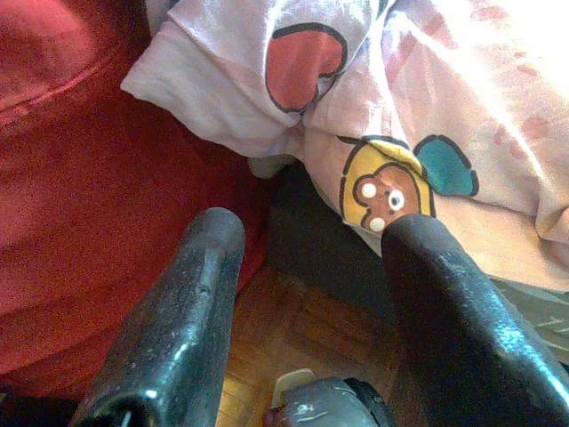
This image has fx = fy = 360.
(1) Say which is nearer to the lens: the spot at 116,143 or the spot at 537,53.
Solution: The spot at 537,53
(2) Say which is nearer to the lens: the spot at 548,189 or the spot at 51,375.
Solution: The spot at 548,189
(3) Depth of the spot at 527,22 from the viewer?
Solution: 23.3 cm
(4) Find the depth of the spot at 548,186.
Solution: 21.9 cm
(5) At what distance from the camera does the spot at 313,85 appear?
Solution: 24.3 cm
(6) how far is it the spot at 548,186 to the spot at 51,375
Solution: 43.2 cm
